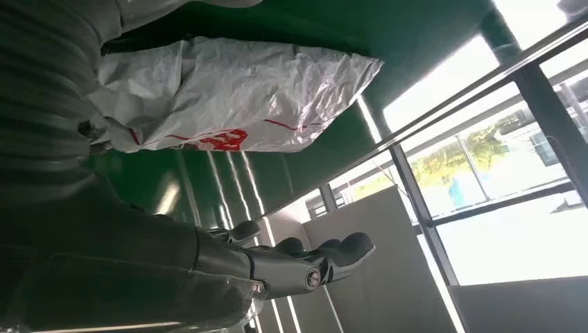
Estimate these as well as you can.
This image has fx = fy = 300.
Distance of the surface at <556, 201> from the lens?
202.7 cm

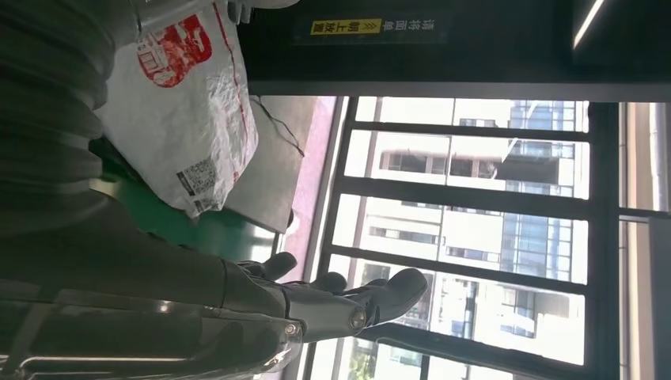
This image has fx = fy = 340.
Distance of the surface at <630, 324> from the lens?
210.5 cm

